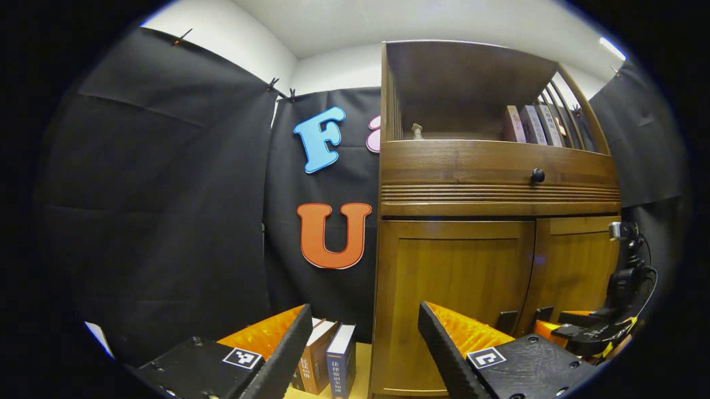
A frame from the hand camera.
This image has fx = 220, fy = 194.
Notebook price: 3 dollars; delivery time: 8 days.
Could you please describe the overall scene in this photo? A fisheye view shows a wooden cabinet with an open shelf on top, standing beside walls draped in black cloth. Colourful letters hang on the cloth, and a few books stand on the shelf and near the bottom of the view. Black and orange gripper fingers reach in from the lower edge.
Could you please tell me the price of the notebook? The notebook's price is 3 dollars.
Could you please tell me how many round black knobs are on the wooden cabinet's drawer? Just one
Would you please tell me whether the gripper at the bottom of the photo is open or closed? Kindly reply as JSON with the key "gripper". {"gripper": "open"}
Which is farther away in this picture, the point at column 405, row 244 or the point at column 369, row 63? point at column 369, row 63
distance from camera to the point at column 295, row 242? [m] 0.831
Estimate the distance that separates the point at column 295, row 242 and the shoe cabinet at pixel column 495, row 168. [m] 0.756
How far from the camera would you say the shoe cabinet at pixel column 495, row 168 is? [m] 0.296
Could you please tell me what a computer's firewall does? A firewall monitors network traffic and blocks connections that its security rules do not allow.
